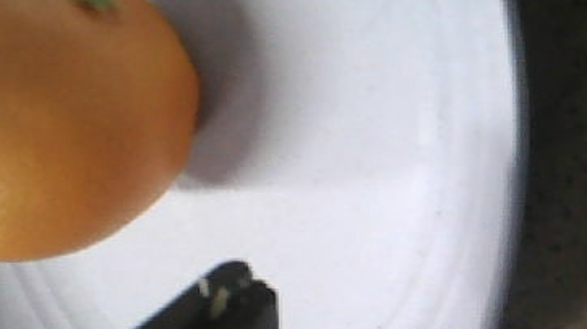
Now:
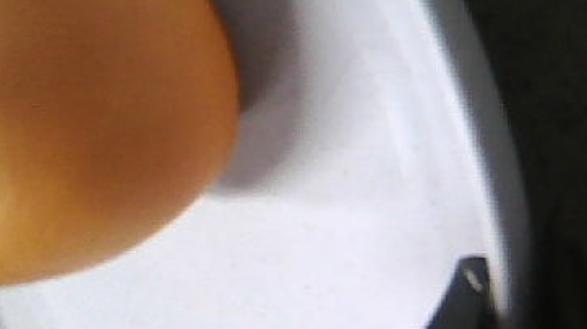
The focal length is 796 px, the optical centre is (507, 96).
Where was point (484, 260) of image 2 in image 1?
moved
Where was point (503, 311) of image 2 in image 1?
on the gripper
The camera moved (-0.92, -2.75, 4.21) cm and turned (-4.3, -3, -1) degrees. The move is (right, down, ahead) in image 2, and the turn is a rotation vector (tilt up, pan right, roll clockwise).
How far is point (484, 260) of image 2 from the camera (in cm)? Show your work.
Same point in image 1: it moved, so can't triangulate
Depth by eye ≈ 11.2 cm
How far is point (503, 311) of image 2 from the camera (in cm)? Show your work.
Same point in image 1: it moves with the camera, so can't triangulate
Depth by eye ≈ 9.5 cm
